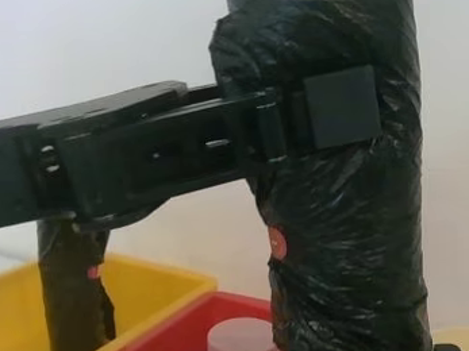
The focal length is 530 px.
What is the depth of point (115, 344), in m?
0.363
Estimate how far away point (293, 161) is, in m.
0.132
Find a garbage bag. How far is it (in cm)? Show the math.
Pixel: (79, 309)
Edge pixels: (43, 295), (105, 290)
Apparent size = sqrt((105 - 43)**2 + (295 - 290)**2) = 62 px
Physical size ~ 4.7 cm
Distance from the camera = focal length * physical size / apparent size = 530 * 4.7 / 62 = 40.2 cm
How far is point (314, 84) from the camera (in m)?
0.123
